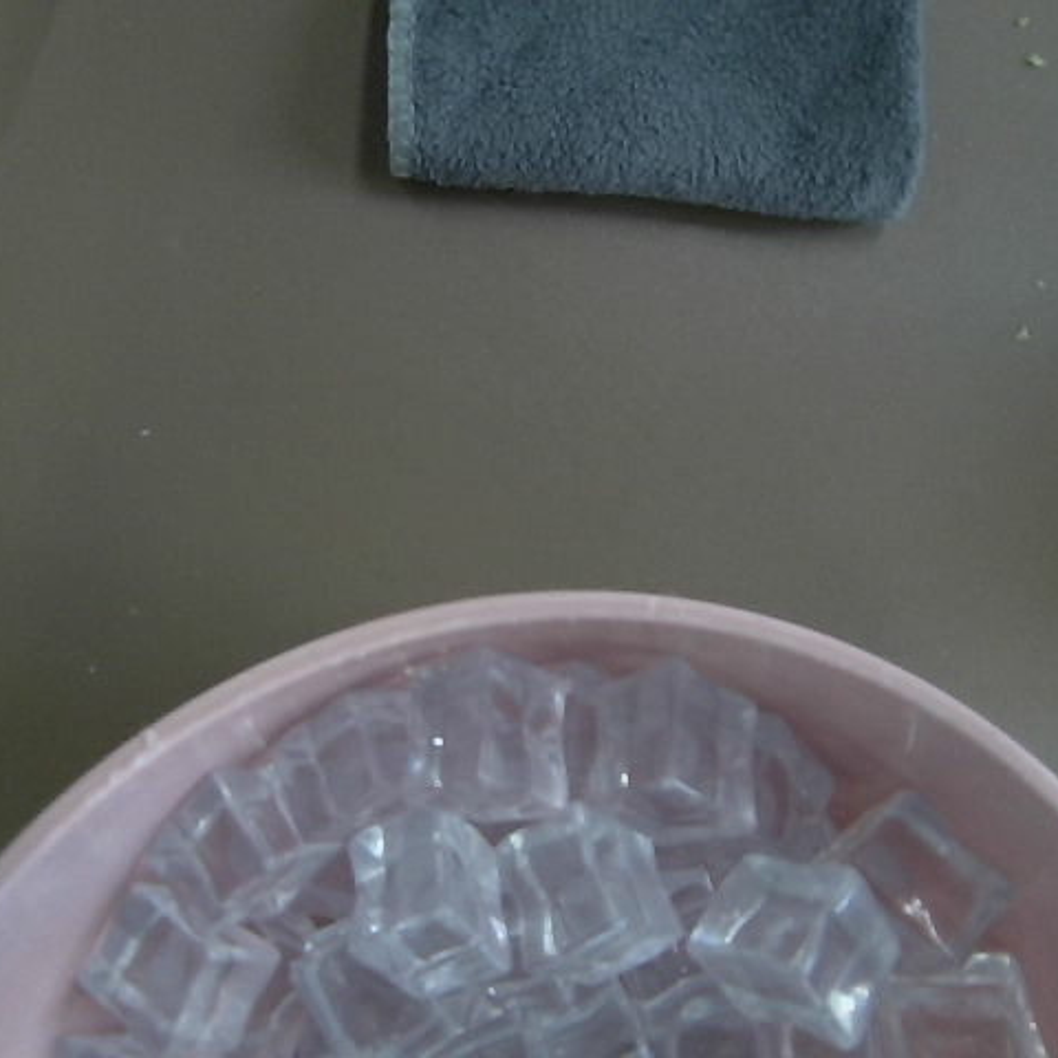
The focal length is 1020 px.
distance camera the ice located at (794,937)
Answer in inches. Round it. From where the picture was taken, the ice located at (794,937) is about 7 inches away.
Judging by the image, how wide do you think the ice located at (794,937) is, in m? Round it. From the image, the width of the ice located at (794,937) is estimated at 0.03 meters.
